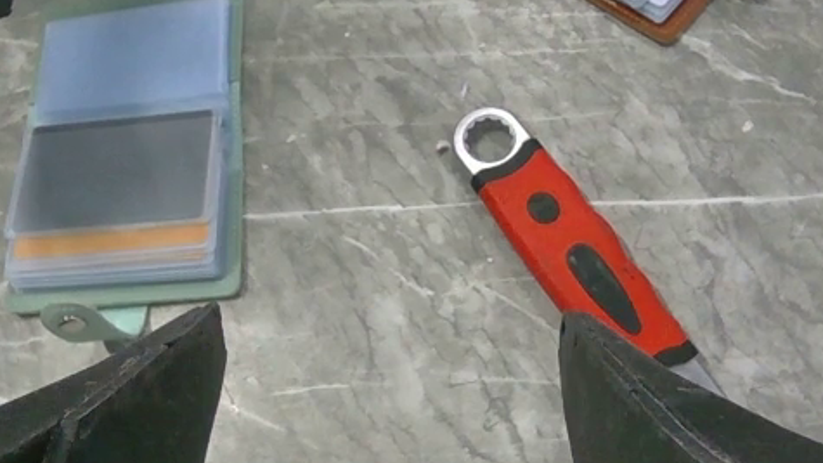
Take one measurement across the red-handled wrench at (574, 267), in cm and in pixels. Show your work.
Physical size ~ 3.6 cm
Opposite edges: (544, 290), (617, 237)
Size in pixels = sqrt((617 - 544)**2 + (290 - 237)**2) = 90 px
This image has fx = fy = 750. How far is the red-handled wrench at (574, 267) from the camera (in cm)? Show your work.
Distance = focal length * physical size / size in pixels = 750 * 3.6 / 90 = 30.0 cm
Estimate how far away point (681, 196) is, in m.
0.314
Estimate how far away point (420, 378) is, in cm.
30.0
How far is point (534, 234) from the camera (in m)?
0.300
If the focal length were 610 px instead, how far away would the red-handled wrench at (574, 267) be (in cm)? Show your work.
Distance = focal length * physical size / size in pixels = 610 * 3.6 / 90 = 24.4 cm
